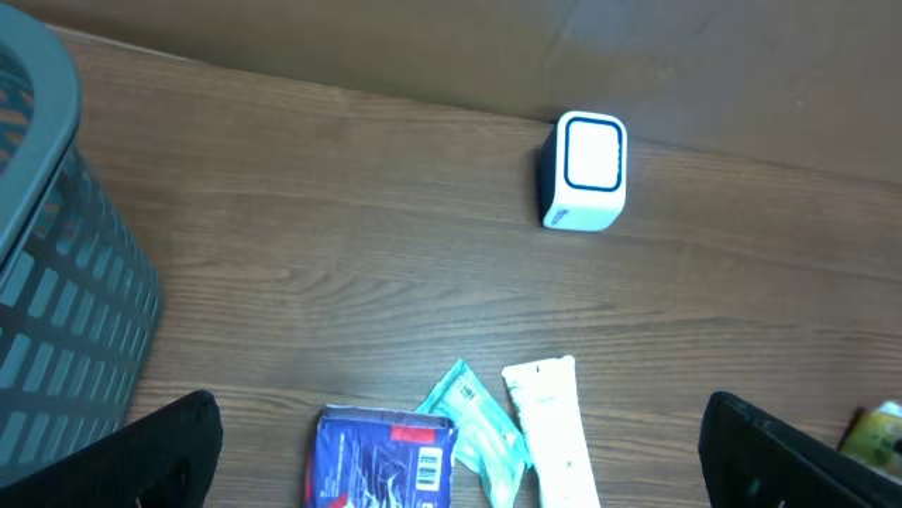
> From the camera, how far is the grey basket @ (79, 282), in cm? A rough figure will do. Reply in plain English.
29 cm, roughly.
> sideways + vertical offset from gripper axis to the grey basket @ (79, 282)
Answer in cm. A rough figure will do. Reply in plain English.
Shift 24 cm left and 7 cm down.
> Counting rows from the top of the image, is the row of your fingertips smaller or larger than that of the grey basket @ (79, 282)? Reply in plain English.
The row number is larger for the fingertips.
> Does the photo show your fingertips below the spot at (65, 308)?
Yes.
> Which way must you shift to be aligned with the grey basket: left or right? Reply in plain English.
My answer: left.
